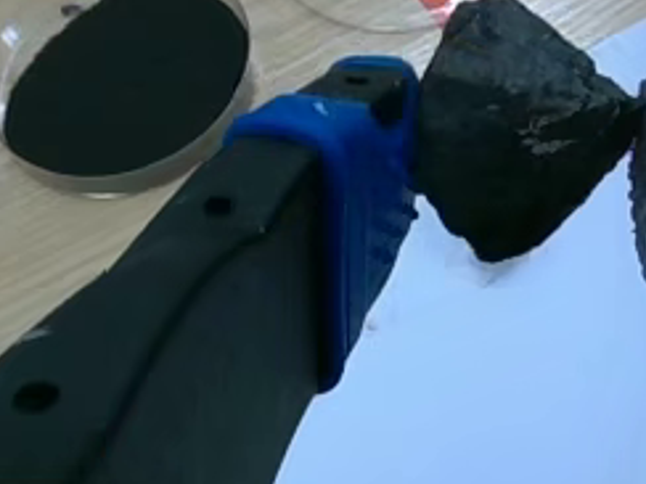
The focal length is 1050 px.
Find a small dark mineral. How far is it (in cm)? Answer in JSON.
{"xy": [522, 128], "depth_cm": 12.6}
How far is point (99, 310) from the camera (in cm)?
8.6
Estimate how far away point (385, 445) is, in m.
0.276
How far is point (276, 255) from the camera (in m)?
0.103
